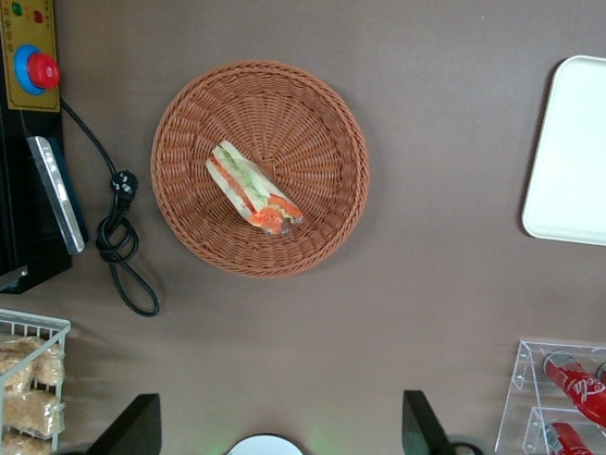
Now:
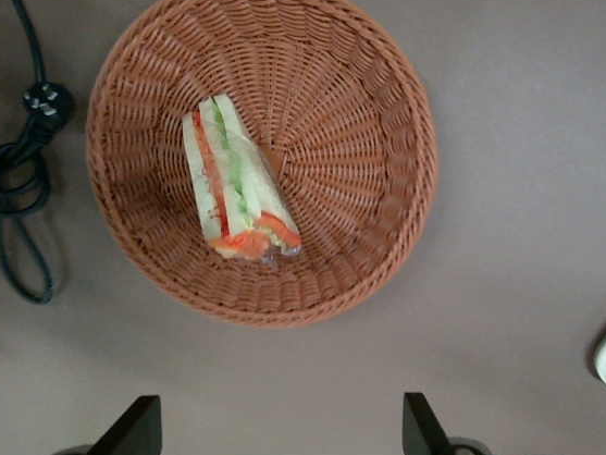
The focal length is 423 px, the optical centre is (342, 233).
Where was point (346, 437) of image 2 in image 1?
[380, 337]
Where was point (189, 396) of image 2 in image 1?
[267, 345]
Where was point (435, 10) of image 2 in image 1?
[331, 44]
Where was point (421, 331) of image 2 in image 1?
[401, 246]
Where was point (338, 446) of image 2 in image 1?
[377, 346]
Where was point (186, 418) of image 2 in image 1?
[270, 362]
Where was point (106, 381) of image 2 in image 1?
[210, 354]
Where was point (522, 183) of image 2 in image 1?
[426, 127]
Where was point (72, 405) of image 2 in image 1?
[194, 379]
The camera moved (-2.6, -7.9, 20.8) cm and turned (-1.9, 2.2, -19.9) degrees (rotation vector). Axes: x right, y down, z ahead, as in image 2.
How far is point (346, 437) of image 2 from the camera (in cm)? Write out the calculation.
Match in image 1: (380, 337)
Lens distortion: small
Corrected for the turn = (380, 337) rotated by (1.9, -2.2, 19.9) degrees = (329, 326)
Disparity in y = 326 - 437 = -111 px
Pixels from centre = 326 - 233 = 93 px
Depth = (focal length × move down - pixels from centre × move ahead) / disparity = (423 × (-7.9) - 93 × 20.8) / (-111) = (-3341.7 - 1934.4) / (-111) = -5276.1 / (-111) = 47.5 cm
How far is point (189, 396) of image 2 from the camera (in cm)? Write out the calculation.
Match in image 1: (267, 345)
Lens distortion: small
Corrected for the turn = (267, 345) rotated by (1.9, -2.2, 19.9) degrees = (220, 296)
Disparity in y = 296 - 396 = -100 px
Pixels from centre = 296 - 233 = 63 px
Depth = (focal length × move down - pixels from centre × move ahead) / disparity = (423 × (-7.9) - 63 × 20.8) / (-100) = (-3341.7 - 1310.4) / (-100) = -4652.1 / (-100) = 46.5 cm
